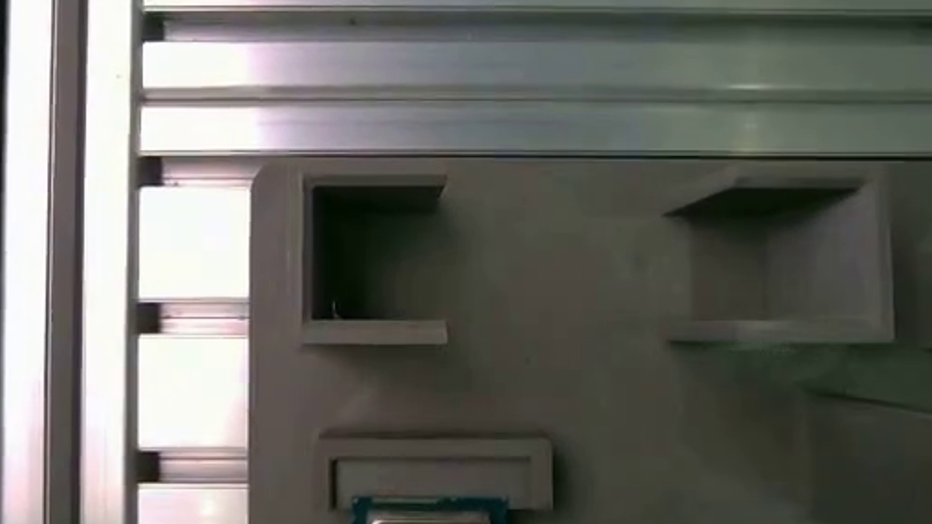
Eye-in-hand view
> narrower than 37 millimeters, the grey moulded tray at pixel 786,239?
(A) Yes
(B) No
(B) No
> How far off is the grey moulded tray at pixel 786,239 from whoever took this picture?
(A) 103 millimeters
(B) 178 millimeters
(B) 178 millimeters
